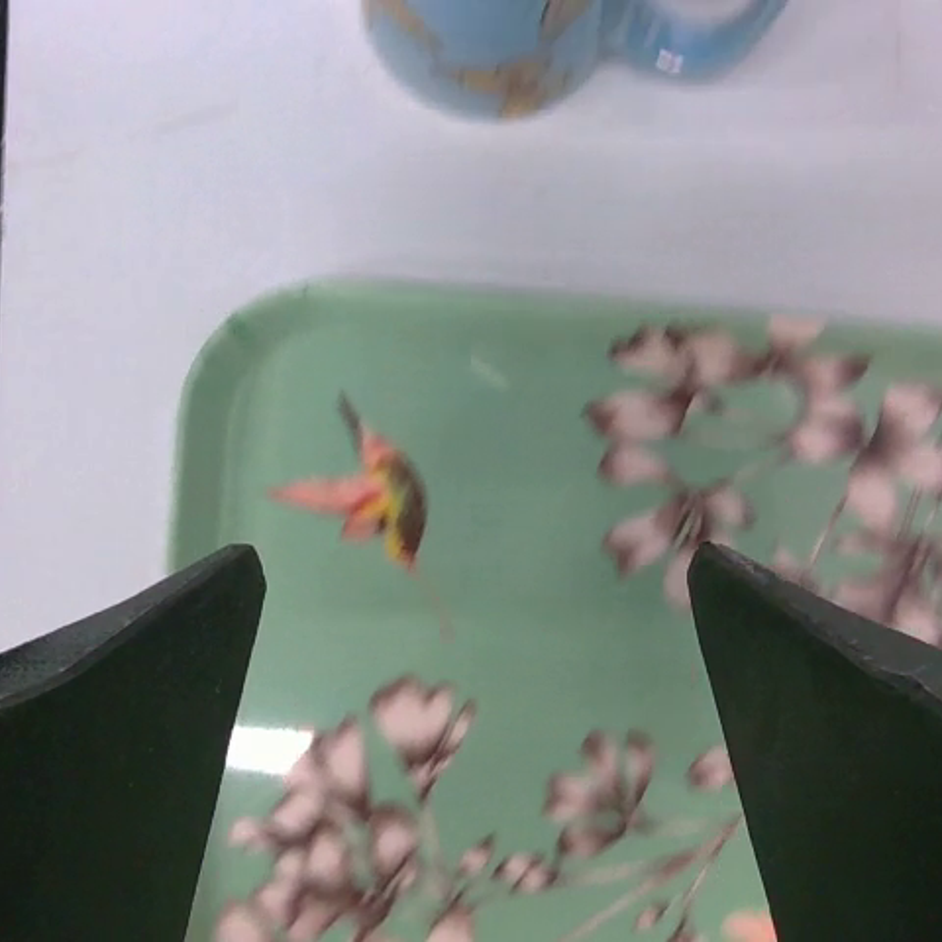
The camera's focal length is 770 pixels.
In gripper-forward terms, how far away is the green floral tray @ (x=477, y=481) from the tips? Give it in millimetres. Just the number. 75
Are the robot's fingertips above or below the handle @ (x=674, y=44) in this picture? below
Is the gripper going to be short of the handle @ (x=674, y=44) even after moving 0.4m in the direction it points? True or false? false
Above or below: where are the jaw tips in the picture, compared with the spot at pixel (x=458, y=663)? above
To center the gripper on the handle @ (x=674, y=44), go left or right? right
